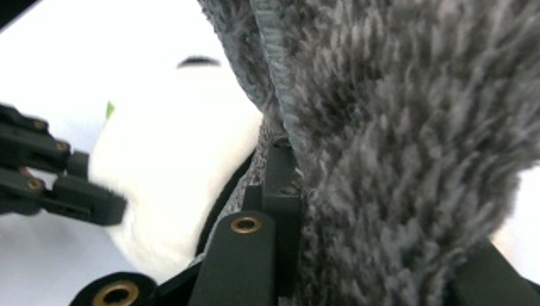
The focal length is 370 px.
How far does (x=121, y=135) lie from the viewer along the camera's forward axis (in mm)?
209

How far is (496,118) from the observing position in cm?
5.3

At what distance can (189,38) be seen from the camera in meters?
0.358

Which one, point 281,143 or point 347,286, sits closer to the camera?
point 347,286

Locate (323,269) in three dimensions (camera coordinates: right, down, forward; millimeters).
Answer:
(11, 24, 77)

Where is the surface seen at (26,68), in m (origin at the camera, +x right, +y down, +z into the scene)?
(-0.243, -0.084, 0.382)

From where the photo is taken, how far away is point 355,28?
63 millimetres

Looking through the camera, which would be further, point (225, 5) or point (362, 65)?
point (225, 5)

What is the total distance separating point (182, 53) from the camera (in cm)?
35.3

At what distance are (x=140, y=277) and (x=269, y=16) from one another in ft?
0.183

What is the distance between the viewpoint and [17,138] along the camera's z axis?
21.5cm

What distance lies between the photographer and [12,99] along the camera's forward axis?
1.216 feet

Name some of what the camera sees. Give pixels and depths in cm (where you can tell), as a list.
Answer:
- panda (174, 162)
- cloth (410, 111): 5.7 cm

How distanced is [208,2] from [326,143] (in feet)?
0.151

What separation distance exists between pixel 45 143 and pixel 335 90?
208 mm

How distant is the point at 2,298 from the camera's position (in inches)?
11.52

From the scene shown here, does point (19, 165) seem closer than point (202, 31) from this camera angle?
Yes

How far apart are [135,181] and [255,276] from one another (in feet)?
0.528
